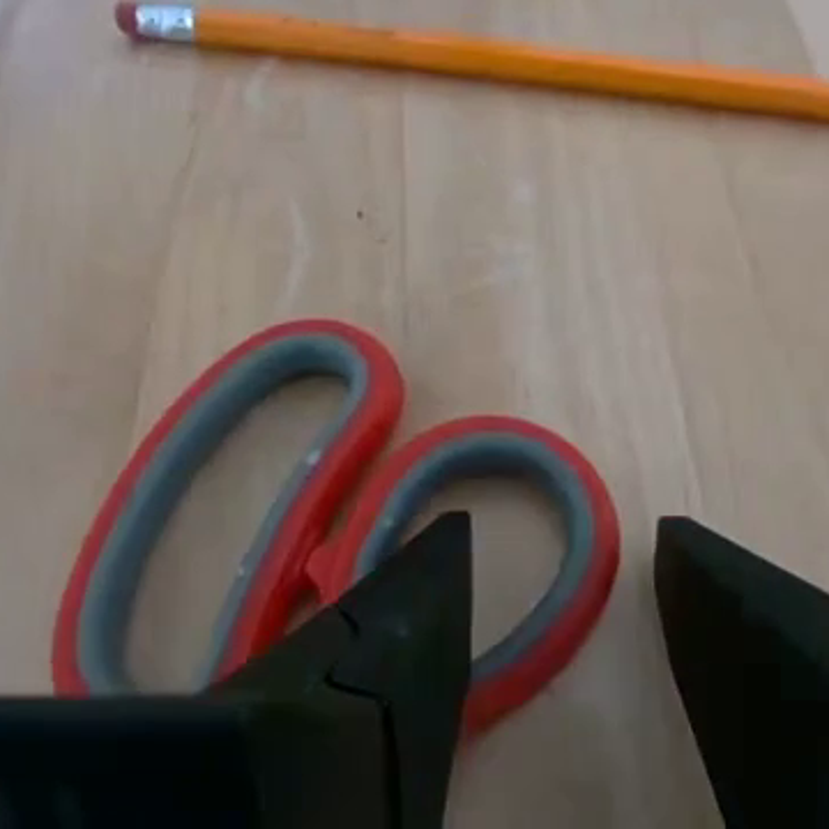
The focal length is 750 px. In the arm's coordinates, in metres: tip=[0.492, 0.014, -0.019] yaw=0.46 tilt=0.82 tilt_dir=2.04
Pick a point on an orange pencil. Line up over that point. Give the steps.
Orange pencil: at (749, 90)
Going straight down, the gripper lands at: (561, 545)
Offset right in the image: about 0.037 m
Offset up in the image: about 0.081 m
Image right, in the arm's axes = (cos(yaw), sin(yaw)) = (cos(0.46), sin(0.46)) = (0.896, 0.444)
Image up, in the arm's axes = (-sin(yaw), cos(yaw)) = (-0.444, 0.896)
Move = offset right * image right + offset up * image up = 0.037 * (0.896, 0.444) + 0.081 * (-0.444, 0.896) = (-0.003, 0.089) m
Goal = tip + move = (0.492, 0.014) + (-0.003, 0.089) = (0.489, 0.103) m
Distance to move = sqrt((-0.003)^2 + 0.089^2) = 0.089 m
Already lined up (within 0.02 m)? 0.089 >= 0.02, so no
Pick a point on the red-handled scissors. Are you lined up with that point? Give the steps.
Red-handled scissors: at (305, 563)
Going straight down, the gripper lands at: (561, 545)
Offset right in the image: about -0.034 m
Offset up in the image: about -0.005 m
Image right, in the arm's axes = (cos(yaw), sin(yaw)) = (cos(0.46), sin(0.46)) = (0.896, 0.444)
Image up, in the arm's axes = (-sin(yaw), cos(yaw)) = (-0.444, 0.896)
Move = offset right * image right + offset up * image up = -0.034 * (0.896, 0.444) + (-0.005) * (-0.444, 0.896) = (-0.028, -0.020) m
Goal = tip + move = (0.492, 0.014) + (-0.028, -0.020) = (0.464, -0.006) m
Distance to move = sqrt((-0.028)^2 + (-0.020)^2) = 0.034 m
Lined up (within 0.02 m)? 0.034 >= 0.02, so no
